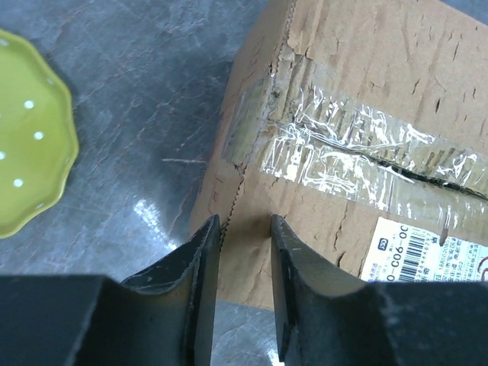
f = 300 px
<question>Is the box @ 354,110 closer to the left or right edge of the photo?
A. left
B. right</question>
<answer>B</answer>
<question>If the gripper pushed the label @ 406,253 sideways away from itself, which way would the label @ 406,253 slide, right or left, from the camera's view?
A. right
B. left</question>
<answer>A</answer>
